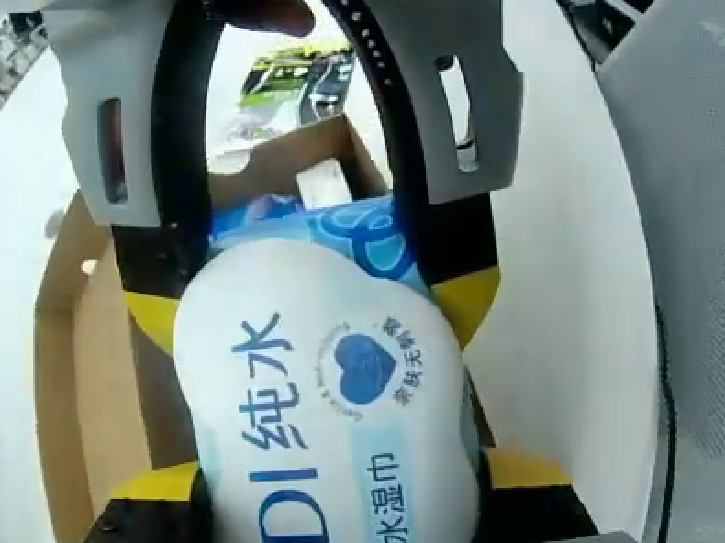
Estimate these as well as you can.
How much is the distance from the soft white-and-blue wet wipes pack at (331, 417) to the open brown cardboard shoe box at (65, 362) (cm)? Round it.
30 cm.
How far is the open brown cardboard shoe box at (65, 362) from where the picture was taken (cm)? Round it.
25 cm.
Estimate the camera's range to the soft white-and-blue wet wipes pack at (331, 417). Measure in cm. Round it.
9 cm.
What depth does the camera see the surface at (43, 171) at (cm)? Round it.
40 cm.
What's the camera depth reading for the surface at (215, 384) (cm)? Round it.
9 cm.
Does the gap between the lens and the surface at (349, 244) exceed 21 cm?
No.
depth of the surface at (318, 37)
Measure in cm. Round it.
39 cm.
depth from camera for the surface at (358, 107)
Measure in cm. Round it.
33 cm.
